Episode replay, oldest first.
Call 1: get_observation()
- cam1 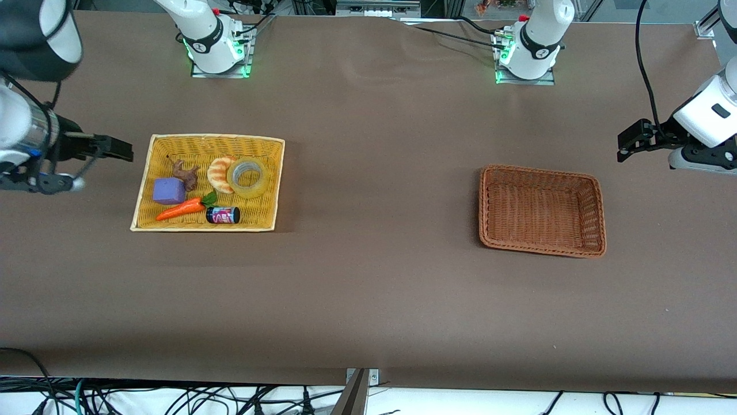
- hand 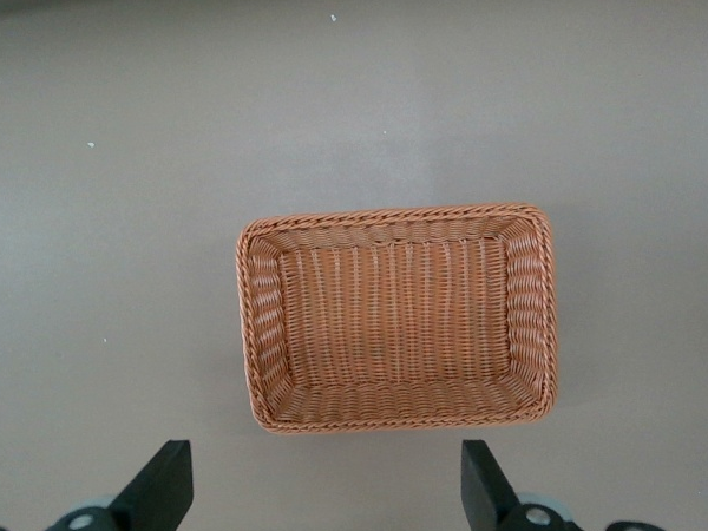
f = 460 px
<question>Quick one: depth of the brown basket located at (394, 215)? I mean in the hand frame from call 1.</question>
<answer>48.6 centimetres</answer>
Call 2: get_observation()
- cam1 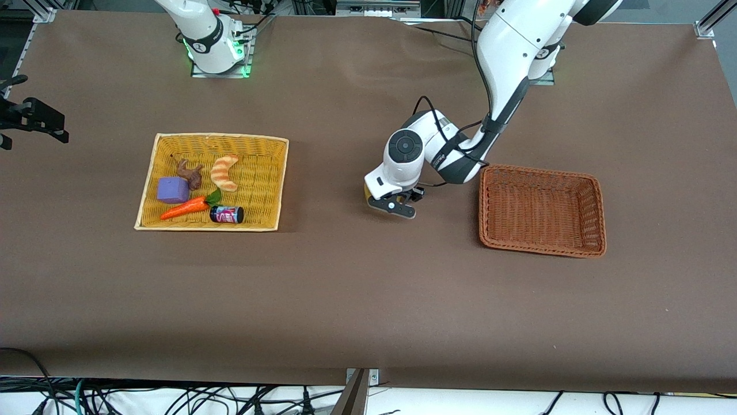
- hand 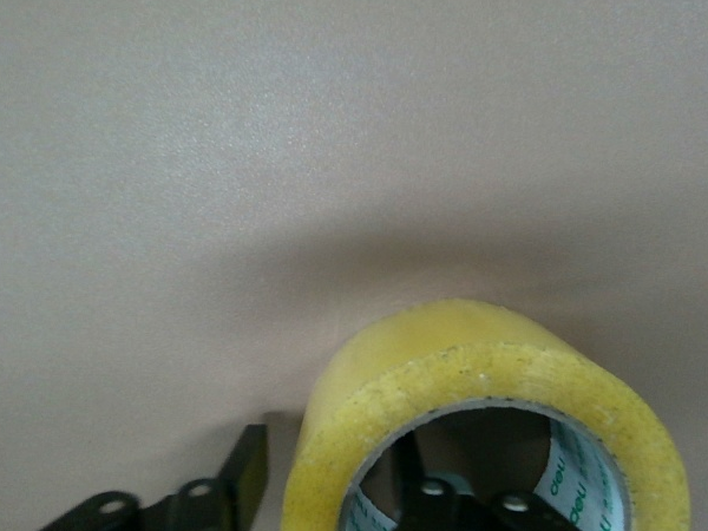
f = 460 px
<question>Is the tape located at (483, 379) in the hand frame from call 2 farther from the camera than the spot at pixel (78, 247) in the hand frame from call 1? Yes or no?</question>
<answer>no</answer>
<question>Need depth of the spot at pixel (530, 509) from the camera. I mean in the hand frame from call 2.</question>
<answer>10.2 centimetres</answer>
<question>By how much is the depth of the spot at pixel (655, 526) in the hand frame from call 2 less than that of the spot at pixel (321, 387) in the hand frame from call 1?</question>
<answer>44.4 centimetres</answer>
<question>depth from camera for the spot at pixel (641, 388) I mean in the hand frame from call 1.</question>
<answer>55.0 centimetres</answer>
